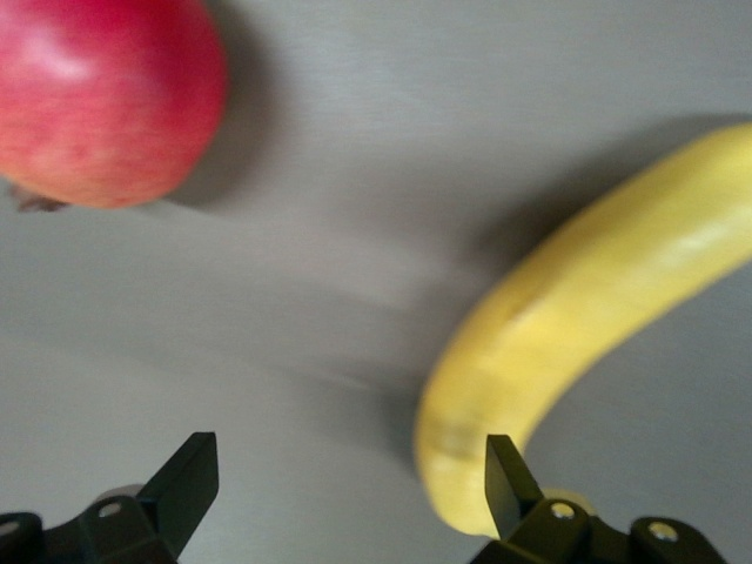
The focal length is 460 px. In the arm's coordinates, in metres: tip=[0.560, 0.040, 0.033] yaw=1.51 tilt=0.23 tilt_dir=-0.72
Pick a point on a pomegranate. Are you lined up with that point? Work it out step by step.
Pomegranate: pixel (106, 101)
Going straight down, the gripper lands at: (368, 403)
Error right in the image: about -0.051 m
Error up in the image: about 0.119 m
Image right, in the arm's axes = (cos(yaw), sin(yaw)) = (cos(1.51), sin(1.51)) = (0.061, 0.998)
Image up, in the arm's axes = (-sin(yaw), cos(yaw)) = (-0.998, 0.061)
Move = error right * image right + error up * image up = -0.051 * (0.061, 0.998) + 0.119 * (-0.998, 0.061) = (-0.122, -0.044) m
New position = tip + move = (0.560, 0.040) + (-0.122, -0.044) = (0.438, -0.004) m
Length of the move = sqrt((-0.122)^2 + (-0.044)^2) = 0.130 m
Lined up (within 0.02 m)? 0.130 >= 0.02, so no
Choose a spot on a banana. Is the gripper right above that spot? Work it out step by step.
Banana: pixel (565, 342)
Going straight down, the gripper lands at: (368, 403)
Error right in the image: about 0.070 m
Error up in the image: about 0.047 m
Image right, in the arm's axes = (cos(yaw), sin(yaw)) = (cos(1.51), sin(1.51)) = (0.061, 0.998)
Image up, in the arm's axes = (-sin(yaw), cos(yaw)) = (-0.998, 0.061)
Move = error right * image right + error up * image up = 0.070 * (0.061, 0.998) + 0.047 * (-0.998, 0.061) = (-0.043, 0.073) m
New position = tip + move = (0.560, 0.040) + (-0.043, 0.073) = (0.517, 0.113) m
Length of the move = sqrt((-0.043)^2 + 0.073^2) = 0.085 m
Lined up (within 0.02 m)? 0.085 >= 0.02, so no
